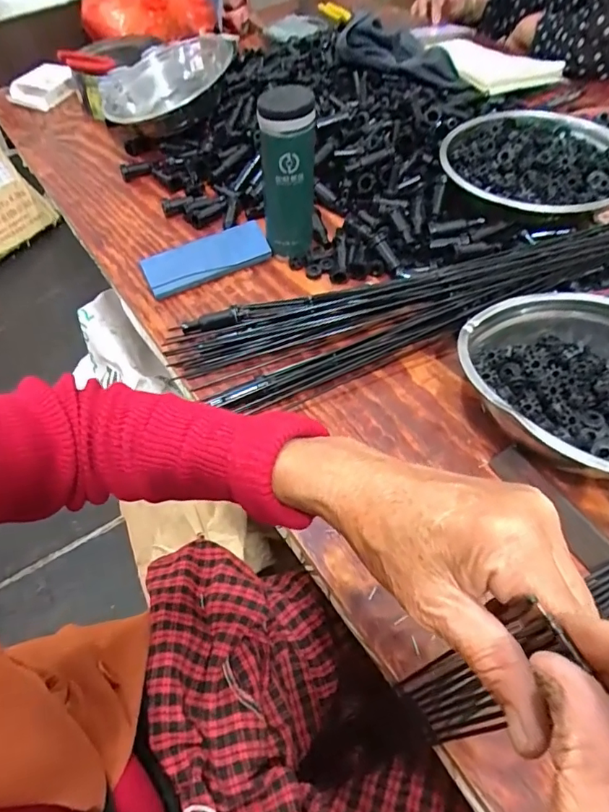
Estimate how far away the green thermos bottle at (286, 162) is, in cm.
57.8
